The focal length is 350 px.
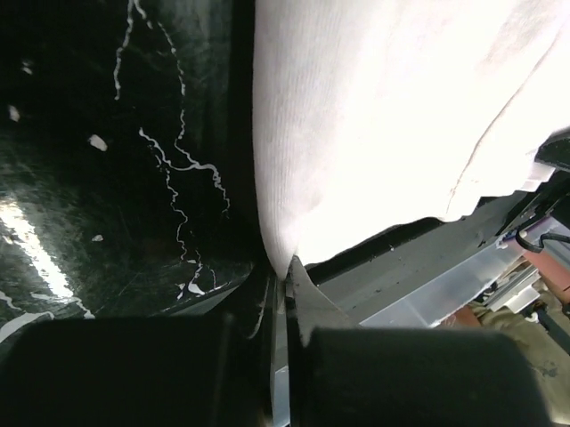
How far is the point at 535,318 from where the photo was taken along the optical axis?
47.93 inches

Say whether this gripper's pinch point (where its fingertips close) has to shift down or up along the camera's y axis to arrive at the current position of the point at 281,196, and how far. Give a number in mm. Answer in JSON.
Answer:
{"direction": "up", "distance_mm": 26}

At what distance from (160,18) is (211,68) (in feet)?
0.048

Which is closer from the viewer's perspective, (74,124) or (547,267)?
(74,124)

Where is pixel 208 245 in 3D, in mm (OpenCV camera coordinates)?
(-27, 10, 122)

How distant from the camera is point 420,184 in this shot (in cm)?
16.8

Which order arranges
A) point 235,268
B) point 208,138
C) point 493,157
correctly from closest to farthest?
point 208,138 → point 235,268 → point 493,157

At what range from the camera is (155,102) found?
0.075 metres

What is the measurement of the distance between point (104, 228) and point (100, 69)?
0.043 m

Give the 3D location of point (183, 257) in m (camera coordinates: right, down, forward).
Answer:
(-0.035, 0.014, 0.119)

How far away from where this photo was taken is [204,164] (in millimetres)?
95

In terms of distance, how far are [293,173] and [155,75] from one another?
4.6 centimetres

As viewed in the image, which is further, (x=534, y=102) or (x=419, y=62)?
(x=534, y=102)

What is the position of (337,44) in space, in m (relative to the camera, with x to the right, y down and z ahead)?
(0.012, -0.041, 0.081)

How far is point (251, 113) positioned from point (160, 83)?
0.025 meters

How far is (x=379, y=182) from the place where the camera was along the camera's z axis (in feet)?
0.474

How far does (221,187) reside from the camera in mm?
105

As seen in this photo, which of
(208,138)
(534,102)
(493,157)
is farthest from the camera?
(493,157)

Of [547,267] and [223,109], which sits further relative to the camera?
[547,267]

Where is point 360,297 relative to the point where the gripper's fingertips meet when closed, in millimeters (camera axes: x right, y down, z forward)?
(59, 43, 119)

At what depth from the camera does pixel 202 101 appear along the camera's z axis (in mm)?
81

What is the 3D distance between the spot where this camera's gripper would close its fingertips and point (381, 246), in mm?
100

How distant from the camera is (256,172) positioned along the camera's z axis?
0.101m

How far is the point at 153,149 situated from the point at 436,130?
11.1 cm

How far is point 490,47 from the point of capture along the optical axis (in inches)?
4.77

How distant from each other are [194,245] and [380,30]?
0.085m

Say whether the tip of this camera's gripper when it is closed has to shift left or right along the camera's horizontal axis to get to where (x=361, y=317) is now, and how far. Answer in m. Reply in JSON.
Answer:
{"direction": "right", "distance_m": 0.019}
